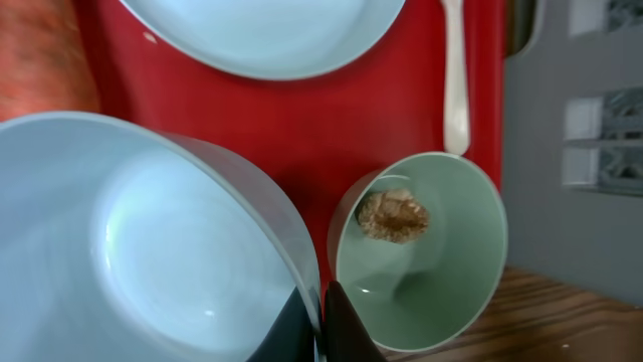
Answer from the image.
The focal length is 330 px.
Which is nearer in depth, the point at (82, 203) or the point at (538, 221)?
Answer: That would be the point at (82, 203).
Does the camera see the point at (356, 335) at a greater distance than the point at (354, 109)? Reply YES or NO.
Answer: NO.
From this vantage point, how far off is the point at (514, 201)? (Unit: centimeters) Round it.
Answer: About 25 centimetres.
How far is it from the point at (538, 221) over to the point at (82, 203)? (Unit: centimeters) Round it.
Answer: About 27 centimetres apart.
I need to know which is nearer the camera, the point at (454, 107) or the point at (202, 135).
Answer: The point at (202, 135) is nearer the lens.
